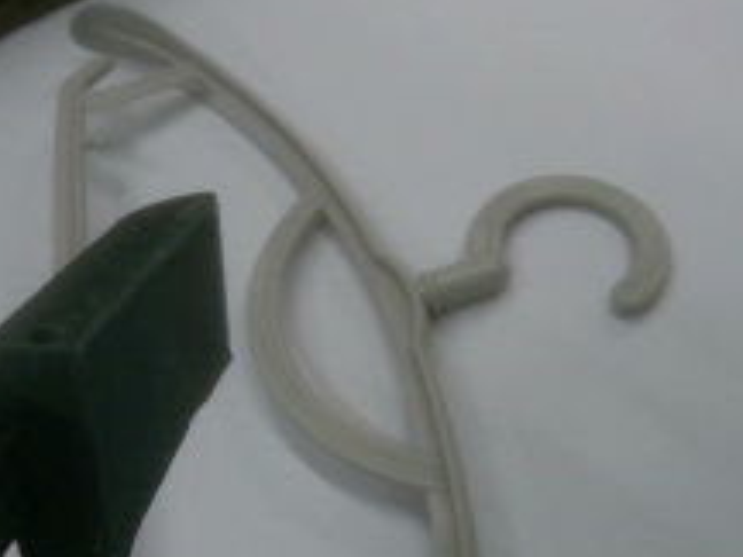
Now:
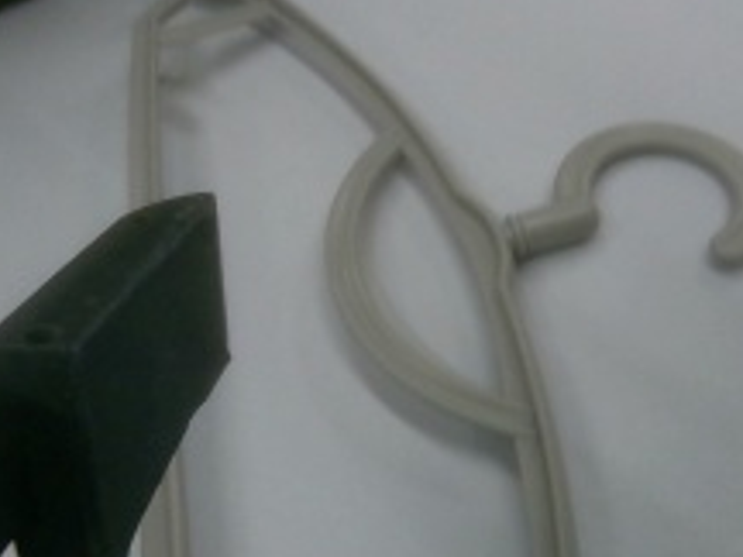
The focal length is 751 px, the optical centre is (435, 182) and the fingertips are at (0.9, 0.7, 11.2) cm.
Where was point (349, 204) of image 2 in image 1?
[272, 265]
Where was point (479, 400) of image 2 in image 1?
[394, 456]
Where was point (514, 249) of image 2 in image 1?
[428, 305]
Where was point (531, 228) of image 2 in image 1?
[444, 284]
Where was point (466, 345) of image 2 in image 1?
[383, 402]
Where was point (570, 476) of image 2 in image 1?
[480, 526]
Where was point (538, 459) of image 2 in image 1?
[448, 510]
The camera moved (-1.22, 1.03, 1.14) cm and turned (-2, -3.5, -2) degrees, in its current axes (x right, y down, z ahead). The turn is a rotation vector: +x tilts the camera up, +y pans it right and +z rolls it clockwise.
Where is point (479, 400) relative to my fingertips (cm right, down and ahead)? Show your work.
Match in image 1: (394, 456)
Lens distortion: small
Without the rotation = (394, 456) rotated by (2, 3.5, 2) degrees = (431, 425)
Parallax in x = 431 - 479 = -48 px
Pixels from centre = 431 - 435 = -4 px
Depth = (focal length * move right - pixels from centre * move ahead) / parallax = (751 * (-1.22) - (-4) * 1.14) / (-48) = (-916.22 - (-4.56)) / (-48) = -911.66 / (-48) = 19.0 cm
Right of the camera = (x - centre x) * depth / focal length = (479 - 435) * 19.0 / 751 = 1.1 cm
Down from the camera = (y - centre y) * depth / focal length = (400 - 182) * 19.0 / 751 = 5.5 cm
From the fingertips = (right, down, depth) - fingertips = (1.1, 5.5, 19.0) - (0.9, 0.7, 11.2) = (0.2, 4.8, 7.8) cm
Would closing now pinch that exact spot? no
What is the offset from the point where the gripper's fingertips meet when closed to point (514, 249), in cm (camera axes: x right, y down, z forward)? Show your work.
Match in image 1: (428, 305)
Lens distortion: small
Without the rotation = (428, 305) rotated by (2, 3.5, 2) degrees = (470, 279)
Parallax in x = 470 - 514 = -44 px
Pixels from centre = 470 - 435 = 35 px
Depth = (focal length * move right - pixels from centre * move ahead) / parallax = (751 * (-1.22) - 35 * 1.14) / (-44) = (-916.22 - 39.9) / (-44) = -956.12 / (-44) = 21.7 cm
Right of the camera = (x - centre x) * depth / focal length = (514 - 435) * 21.7 / 751 = 2.3 cm
Down from the camera = (y - centre y) * depth / focal length = (249 - 182) * 21.7 / 751 = 1.9 cm
From the fingertips = (right, down, depth) - fingertips = (2.3, 1.9, 21.7) - (0.9, 0.7, 11.2) = (1.4, 1.2, 10.5) cm
Would closing now pinch that exact spot? no
